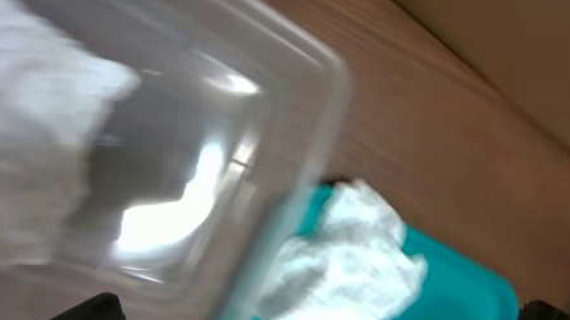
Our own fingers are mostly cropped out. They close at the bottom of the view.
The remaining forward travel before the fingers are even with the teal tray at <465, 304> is 24.7 centimetres.
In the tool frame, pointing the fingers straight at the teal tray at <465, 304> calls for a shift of 14.4 centimetres right and 23.5 centimetres down.
